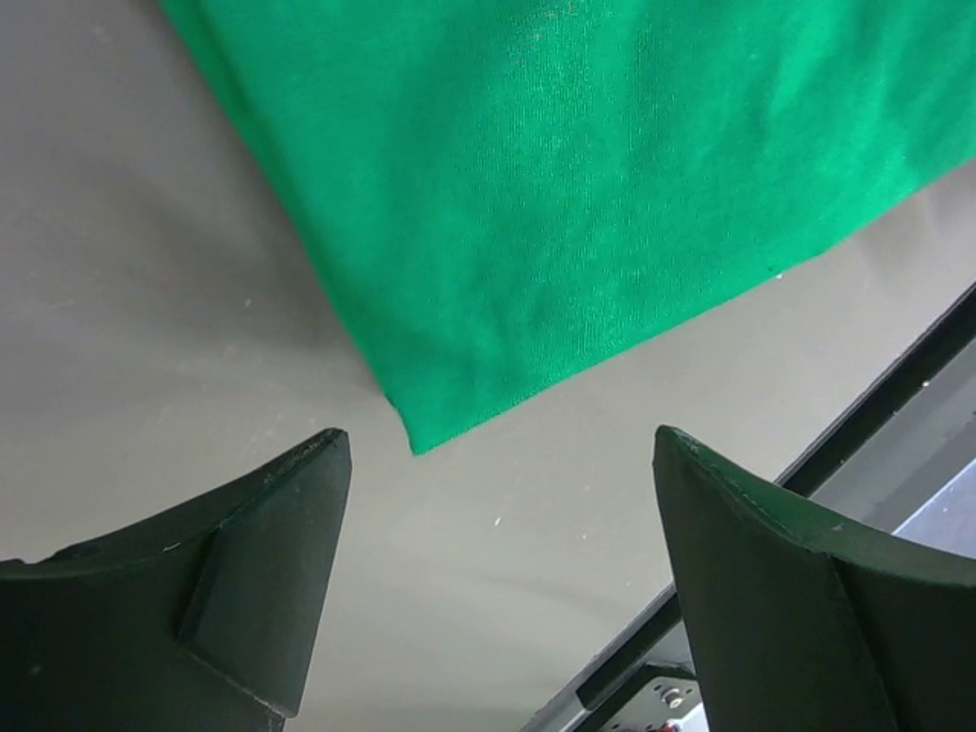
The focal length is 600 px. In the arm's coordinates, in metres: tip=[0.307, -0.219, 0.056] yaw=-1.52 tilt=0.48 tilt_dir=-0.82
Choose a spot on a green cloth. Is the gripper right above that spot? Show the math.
Green cloth: pixel (523, 186)
Going straight down, the gripper lands at: (477, 406)
Offset right in the image ≈ 0.012 m
Offset up in the image ≈ 0.059 m
Image right, in the arm's axes = (cos(yaw), sin(yaw)) = (cos(-1.52), sin(-1.52)) = (0.051, -0.999)
Image up, in the arm's axes = (-sin(yaw), cos(yaw)) = (0.999, 0.051)
Move = offset right × image right + offset up × image up = 0.012 × (0.051, -0.999) + 0.059 × (0.999, 0.051) = (0.060, -0.009) m
Target = tip + move = (0.307, -0.219) + (0.060, -0.009) = (0.367, -0.228) m
Length of the move = √(0.060² + (-0.009)²) = 0.061 m
Lined up (within 0.02 m)? 0.061 ≥ 0.02, so no
